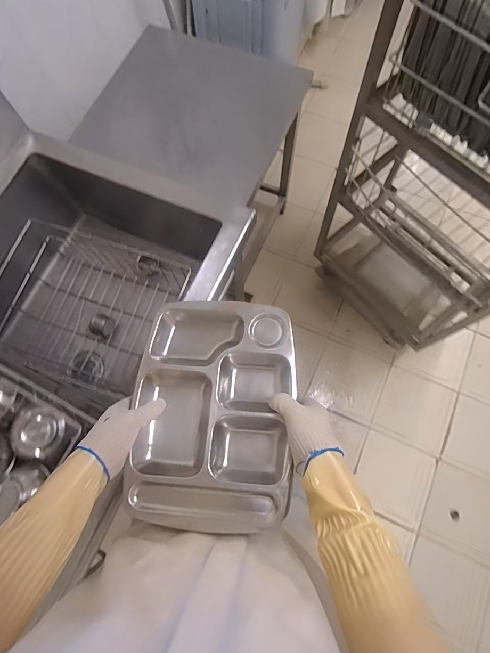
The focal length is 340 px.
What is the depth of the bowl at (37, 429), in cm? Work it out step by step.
Endpoints: (9, 433), (65, 433)
Real size ≈ 11.2 cm
Size in pixels = 65 − 9 = 56 px
Depth = focal length × real size ÷ size in pixels = 340 × 11.2 ÷ 56 = 68.0 cm
